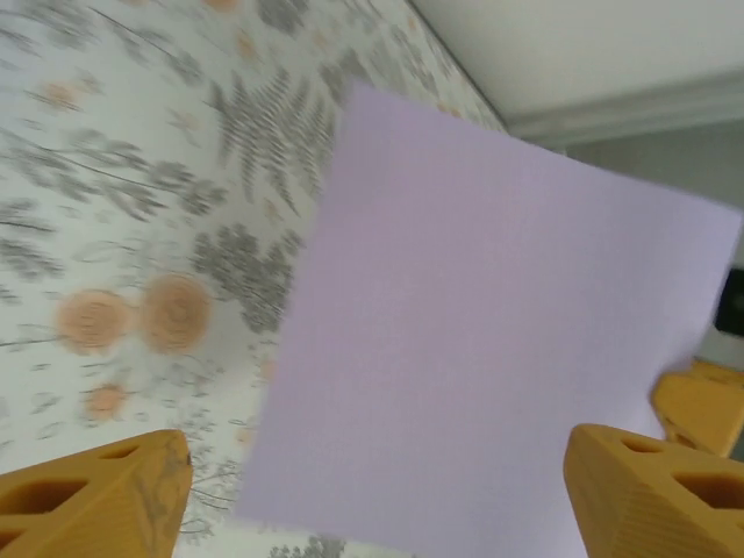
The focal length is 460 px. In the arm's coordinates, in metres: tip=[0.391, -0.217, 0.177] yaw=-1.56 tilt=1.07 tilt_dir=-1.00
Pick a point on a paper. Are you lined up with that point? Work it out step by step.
Paper: pixel (513, 307)
Where the gripper would land if lowered straight down: (34, 380)
Offset right in the picture ≈ 0.113 m
Offset up in the picture ≈ 0.026 m
Picture right, in the arm's axes = (cos(yaw), sin(yaw)) = (cos(-1.56), sin(-1.56)) = (0.011, -1.000)
Picture up, in the arm's axes = (-sin(yaw), cos(yaw)) = (1.000, 0.011)
Move = offset right * picture right + offset up * picture up = 0.113 * (0.011, -1.000) + 0.026 * (1.000, 0.011) = (0.027, -0.113) m
Target = tip + move = (0.391, -0.217) + (0.027, -0.113) = (0.418, -0.330) m
Distance to move = sqrt(0.027^2 + (-0.113)^2) = 0.116 m
Lined up (within 0.02 m)? 0.116 >= 0.02, so no
